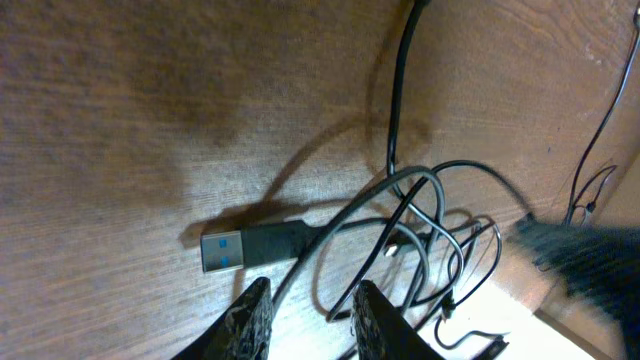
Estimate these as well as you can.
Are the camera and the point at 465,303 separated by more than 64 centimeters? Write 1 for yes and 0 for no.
0
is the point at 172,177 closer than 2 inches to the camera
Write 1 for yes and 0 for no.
0
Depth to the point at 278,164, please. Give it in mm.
114 millimeters
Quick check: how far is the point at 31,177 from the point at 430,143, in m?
0.157 meters
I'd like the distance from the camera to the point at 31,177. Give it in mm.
73 millimeters
